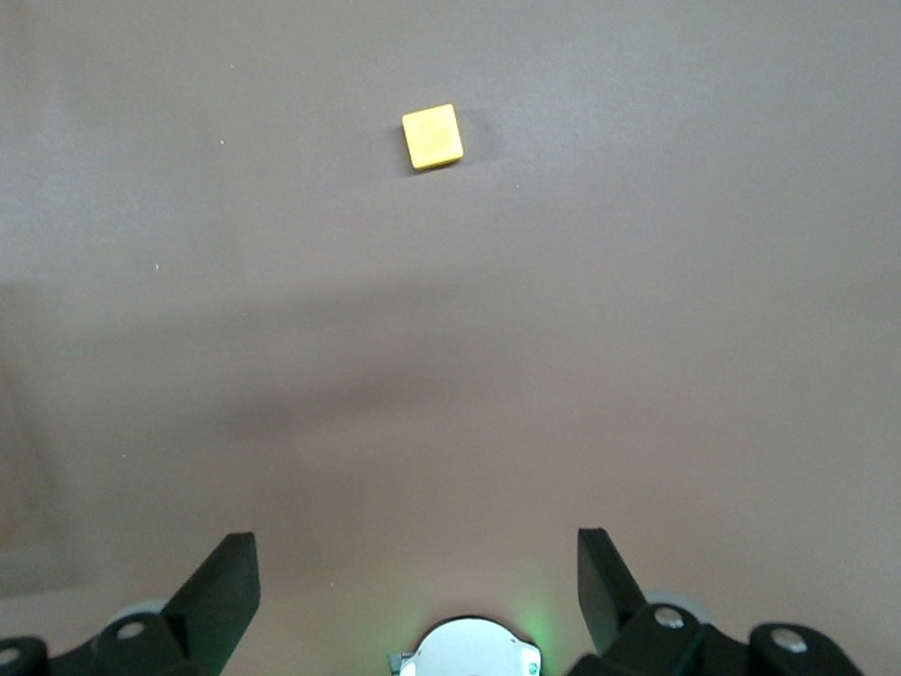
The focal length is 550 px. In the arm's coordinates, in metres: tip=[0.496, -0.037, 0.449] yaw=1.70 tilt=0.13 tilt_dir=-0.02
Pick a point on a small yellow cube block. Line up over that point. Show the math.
Small yellow cube block: pixel (432, 133)
Spot straight below the gripper: (447, 293)
Gap right in the image: about -0.010 m
Gap up in the image: about 0.163 m
Image right, in the arm's axes = (cos(yaw), sin(yaw)) = (cos(1.70), sin(1.70)) = (-0.129, 0.992)
Image up, in the arm's axes = (-sin(yaw), cos(yaw)) = (-0.992, -0.129)
Move = gap right * image right + gap up * image up = -0.010 * (-0.129, 0.992) + 0.163 * (-0.992, -0.129) = (-0.160, -0.031) m
Goal = tip + move = (0.496, -0.037) + (-0.160, -0.031) = (0.336, -0.068) m
Length of the move = sqrt((-0.160)^2 + (-0.031)^2) = 0.163 m
Already lined up (within 0.02 m)? 0.163 >= 0.02, so no
